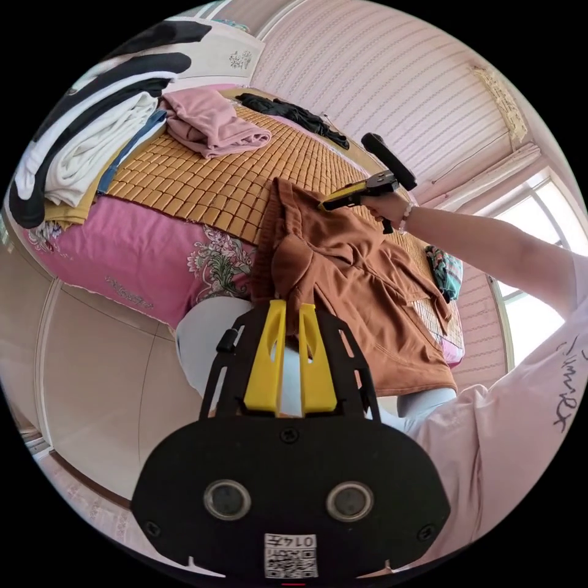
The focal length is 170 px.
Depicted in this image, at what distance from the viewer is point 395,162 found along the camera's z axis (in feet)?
0.662

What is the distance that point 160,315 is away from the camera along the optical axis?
0.238 meters

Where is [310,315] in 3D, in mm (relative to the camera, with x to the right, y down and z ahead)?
(10, 10, 108)

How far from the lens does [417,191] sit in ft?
5.407

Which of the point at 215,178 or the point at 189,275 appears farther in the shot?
the point at 215,178

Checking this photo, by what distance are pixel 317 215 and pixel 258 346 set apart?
33.1cm

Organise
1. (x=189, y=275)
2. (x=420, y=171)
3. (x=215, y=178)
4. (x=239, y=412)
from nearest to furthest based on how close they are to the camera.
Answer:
(x=239, y=412)
(x=189, y=275)
(x=215, y=178)
(x=420, y=171)

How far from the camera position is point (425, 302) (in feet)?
1.958

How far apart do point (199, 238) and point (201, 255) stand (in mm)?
30

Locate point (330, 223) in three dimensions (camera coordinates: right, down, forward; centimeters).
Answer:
(7.2, -15.9, 33.5)

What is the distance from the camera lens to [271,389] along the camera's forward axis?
0.065 meters

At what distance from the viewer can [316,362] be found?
0.256ft

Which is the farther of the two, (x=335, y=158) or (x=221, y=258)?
(x=335, y=158)

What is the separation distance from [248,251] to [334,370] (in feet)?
0.804

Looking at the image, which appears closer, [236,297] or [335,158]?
[236,297]

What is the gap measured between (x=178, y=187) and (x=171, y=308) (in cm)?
22.1

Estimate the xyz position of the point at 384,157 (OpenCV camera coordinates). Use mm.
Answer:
(148, -235, 203)

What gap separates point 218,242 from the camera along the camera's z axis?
24.6cm

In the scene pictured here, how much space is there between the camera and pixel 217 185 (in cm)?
27.4

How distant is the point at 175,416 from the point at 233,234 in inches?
27.03

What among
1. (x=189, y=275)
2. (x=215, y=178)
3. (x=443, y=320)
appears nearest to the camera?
(x=189, y=275)

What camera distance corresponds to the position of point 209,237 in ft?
0.789

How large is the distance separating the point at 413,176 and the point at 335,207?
0.164 meters
